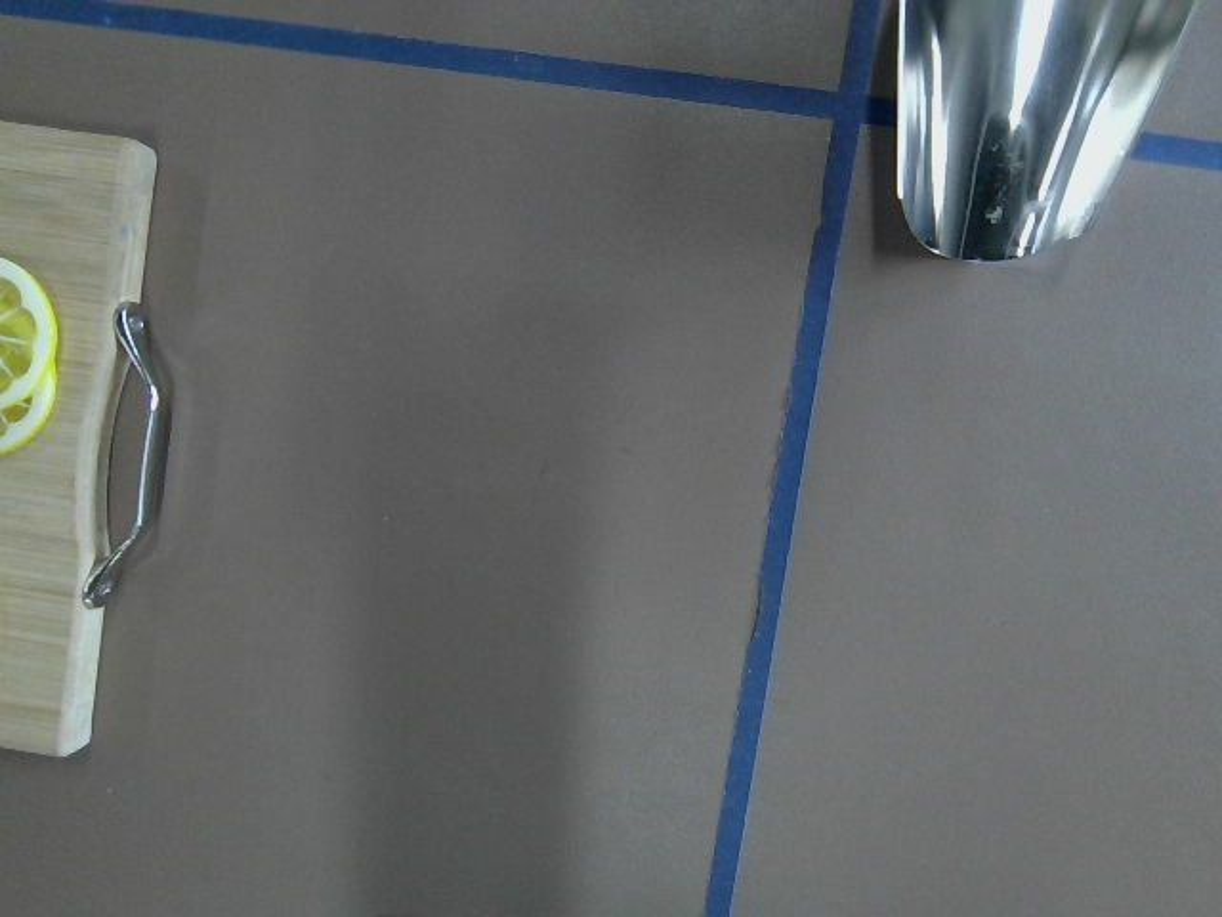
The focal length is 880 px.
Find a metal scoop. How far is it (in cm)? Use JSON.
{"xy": [1020, 115], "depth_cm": 31.9}
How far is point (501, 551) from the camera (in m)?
0.358
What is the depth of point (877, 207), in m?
0.342
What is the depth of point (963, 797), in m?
0.355
